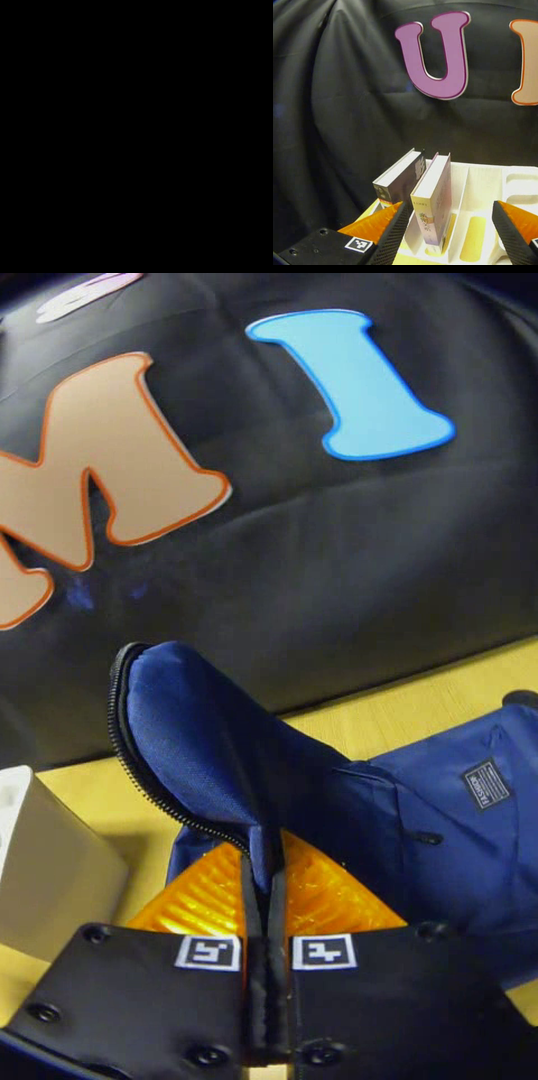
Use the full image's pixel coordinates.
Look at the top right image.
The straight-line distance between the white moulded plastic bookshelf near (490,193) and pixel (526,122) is 27.4 cm.
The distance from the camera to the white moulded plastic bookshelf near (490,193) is 34.0 cm.
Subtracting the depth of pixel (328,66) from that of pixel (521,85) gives -22.5 cm.
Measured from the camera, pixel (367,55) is 54.1 cm away.
